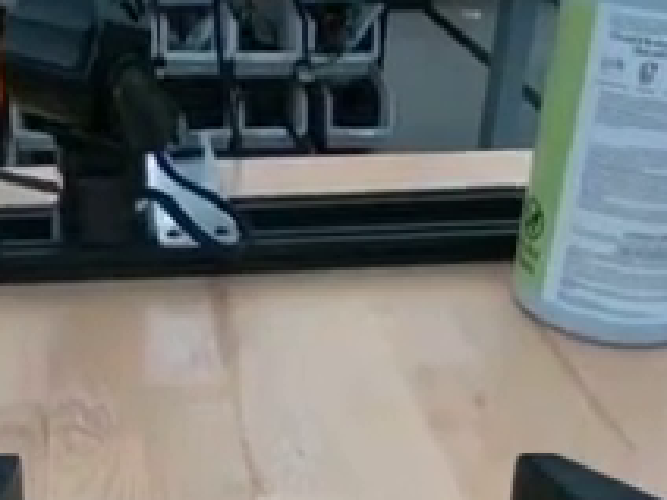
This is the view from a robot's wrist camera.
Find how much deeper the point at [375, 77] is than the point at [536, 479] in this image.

about 221.8 cm

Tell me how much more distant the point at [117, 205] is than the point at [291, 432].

about 11.6 cm

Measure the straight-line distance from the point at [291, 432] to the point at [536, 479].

about 39.9 cm

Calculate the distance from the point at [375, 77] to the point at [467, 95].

about 115.4 cm

